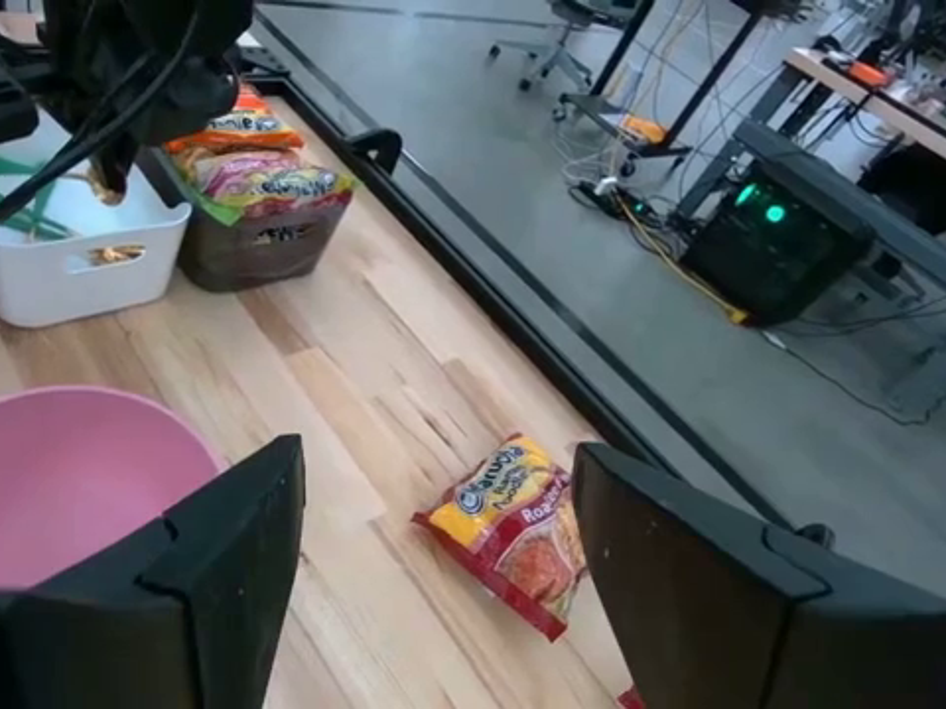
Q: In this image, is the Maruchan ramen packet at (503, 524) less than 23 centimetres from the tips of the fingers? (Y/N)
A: N
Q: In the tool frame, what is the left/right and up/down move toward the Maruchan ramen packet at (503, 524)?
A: right 6.9 centimetres / down 19.4 centimetres
